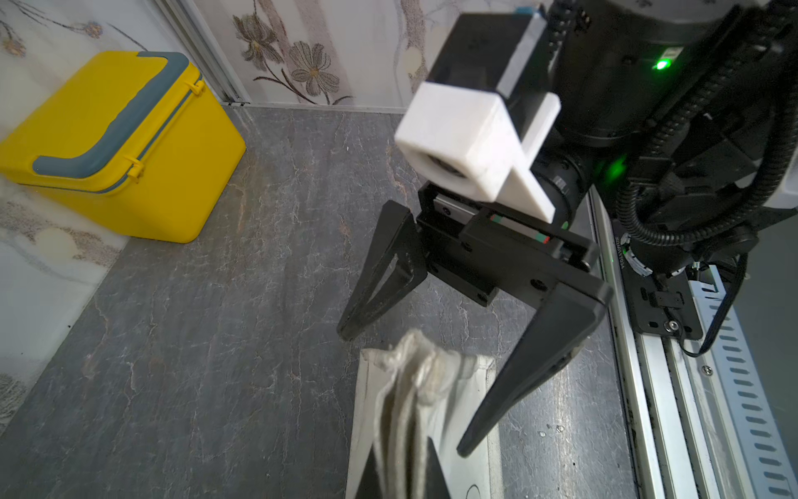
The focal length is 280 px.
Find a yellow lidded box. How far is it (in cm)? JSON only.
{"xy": [129, 143], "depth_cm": 30.8}
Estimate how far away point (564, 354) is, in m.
0.105
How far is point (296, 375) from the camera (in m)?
0.324
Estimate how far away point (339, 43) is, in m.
0.448
